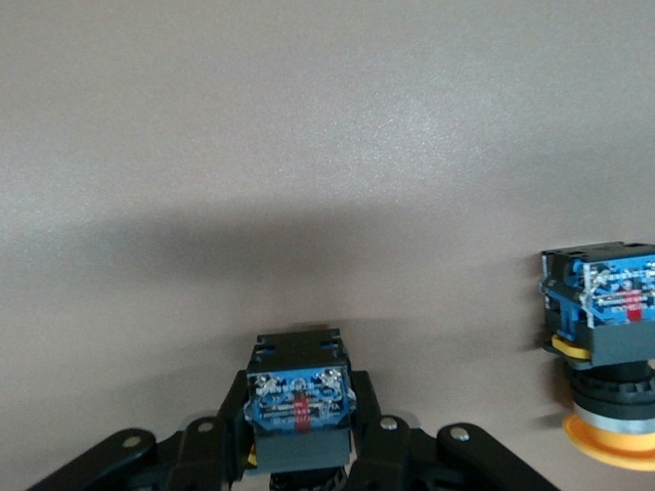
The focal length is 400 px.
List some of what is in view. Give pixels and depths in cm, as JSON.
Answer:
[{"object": "yellow-capped button", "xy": [605, 353], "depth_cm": 13.6}]

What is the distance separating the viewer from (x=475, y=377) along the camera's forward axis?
0.166m

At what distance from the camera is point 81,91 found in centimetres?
14.9

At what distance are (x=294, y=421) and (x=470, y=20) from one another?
158mm

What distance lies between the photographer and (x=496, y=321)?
16.3 cm

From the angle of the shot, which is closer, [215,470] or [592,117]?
[215,470]

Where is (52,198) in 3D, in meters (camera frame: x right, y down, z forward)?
(-0.109, -0.019, 0.154)

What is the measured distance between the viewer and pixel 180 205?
15.5 centimetres

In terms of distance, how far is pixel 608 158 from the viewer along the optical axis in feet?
0.507

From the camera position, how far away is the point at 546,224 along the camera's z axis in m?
0.158

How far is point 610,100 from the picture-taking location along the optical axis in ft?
0.497

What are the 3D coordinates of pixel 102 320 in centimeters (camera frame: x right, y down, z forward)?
(-9.3, 3.0, 16.1)

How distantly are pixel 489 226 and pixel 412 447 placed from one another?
89 mm

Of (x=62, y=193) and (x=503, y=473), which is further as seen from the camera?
(x=62, y=193)

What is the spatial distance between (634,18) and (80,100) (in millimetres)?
211

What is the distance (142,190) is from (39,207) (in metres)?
0.042

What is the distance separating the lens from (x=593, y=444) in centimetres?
14.7
